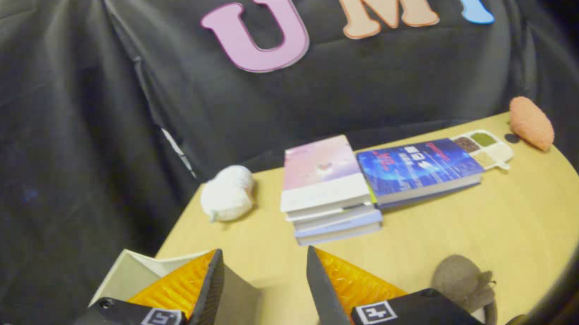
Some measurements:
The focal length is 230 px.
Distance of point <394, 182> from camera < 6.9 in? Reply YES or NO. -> NO.
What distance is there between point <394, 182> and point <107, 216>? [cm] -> 75.0 cm.
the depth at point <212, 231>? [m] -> 0.536 m.
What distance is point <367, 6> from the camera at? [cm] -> 50.4 cm.
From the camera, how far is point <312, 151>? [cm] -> 55.7 cm.
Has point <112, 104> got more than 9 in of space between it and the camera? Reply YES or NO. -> YES.
